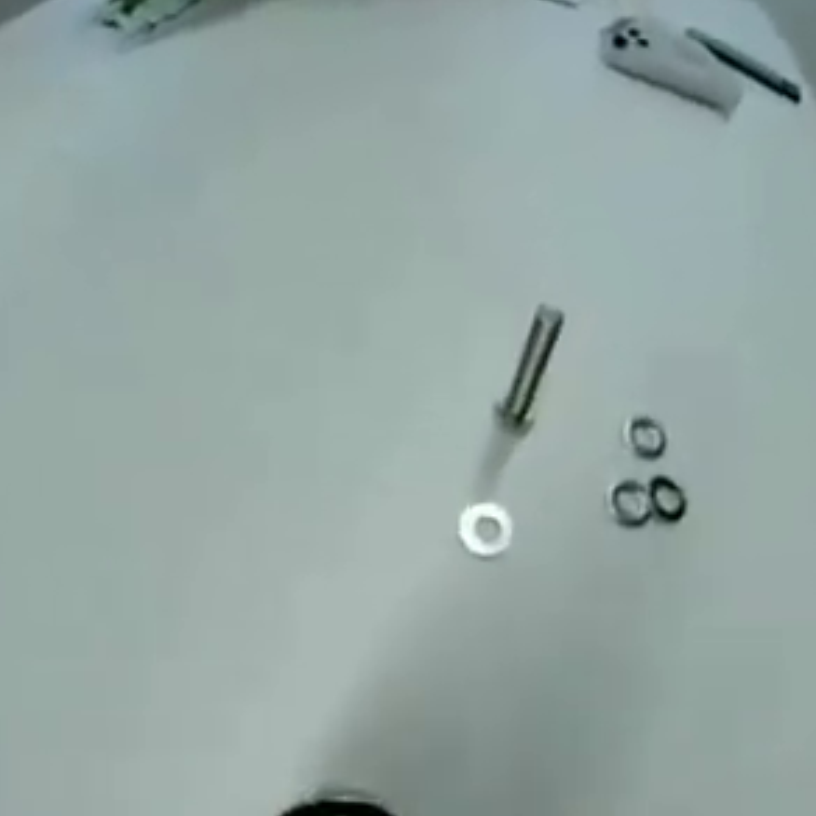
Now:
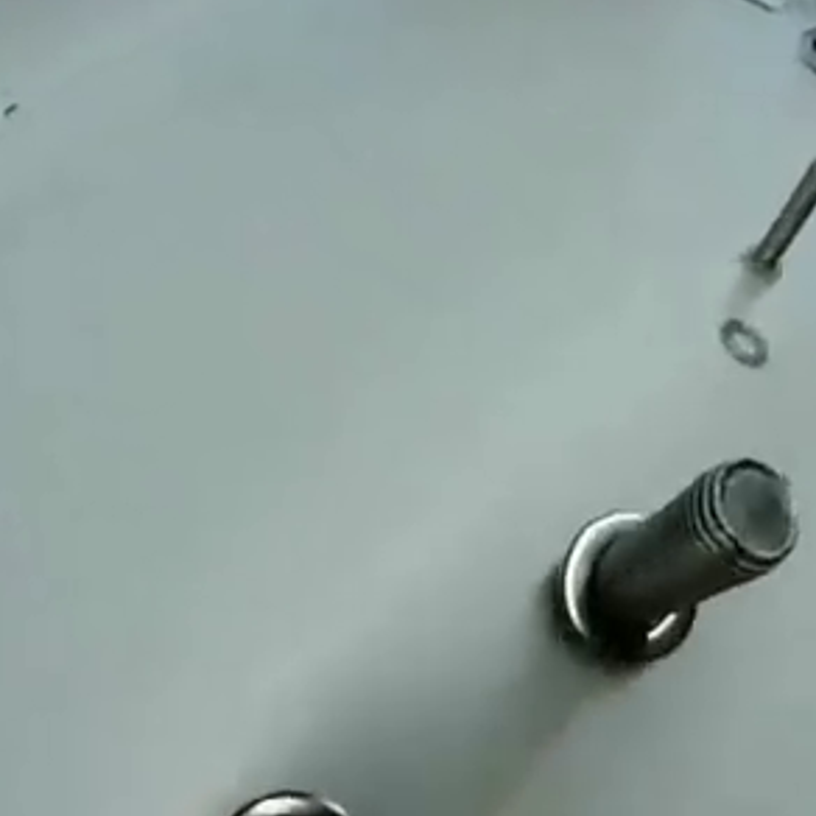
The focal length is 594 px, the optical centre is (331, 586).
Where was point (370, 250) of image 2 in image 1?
[126, 546]
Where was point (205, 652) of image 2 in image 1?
out of view
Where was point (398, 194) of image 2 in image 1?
[145, 467]
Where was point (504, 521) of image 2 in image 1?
[258, 788]
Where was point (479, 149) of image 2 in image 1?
[217, 377]
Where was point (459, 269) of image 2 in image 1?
[200, 549]
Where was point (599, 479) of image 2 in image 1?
[333, 733]
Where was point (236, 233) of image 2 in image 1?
[24, 545]
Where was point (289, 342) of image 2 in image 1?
[78, 659]
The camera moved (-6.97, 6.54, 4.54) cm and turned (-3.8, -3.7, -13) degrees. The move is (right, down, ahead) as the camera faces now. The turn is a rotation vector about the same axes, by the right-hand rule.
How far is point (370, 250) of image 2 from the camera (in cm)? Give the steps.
Same point in image 1: (126, 546)
Lens distortion: too large to triangulate
Depth: about 17.2 cm
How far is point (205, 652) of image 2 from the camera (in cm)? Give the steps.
Same point in image 1: out of view, so can't triangulate
Depth: about 14.5 cm
